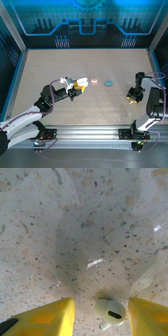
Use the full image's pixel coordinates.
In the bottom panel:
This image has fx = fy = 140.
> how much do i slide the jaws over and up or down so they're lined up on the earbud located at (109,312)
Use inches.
right 0.2; down 0.1
